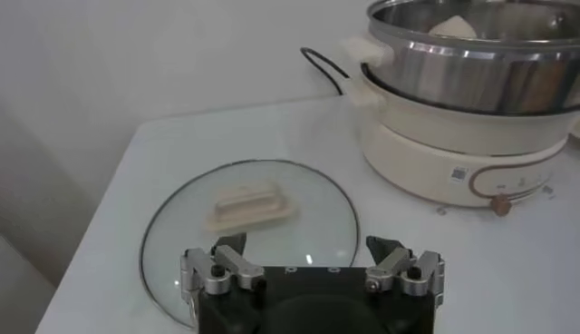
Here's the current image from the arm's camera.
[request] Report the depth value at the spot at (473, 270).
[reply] Estimated at 13.3 inches.
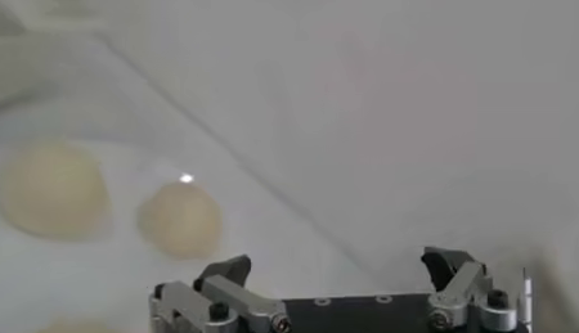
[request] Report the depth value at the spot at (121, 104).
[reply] Estimated at 22.4 inches.
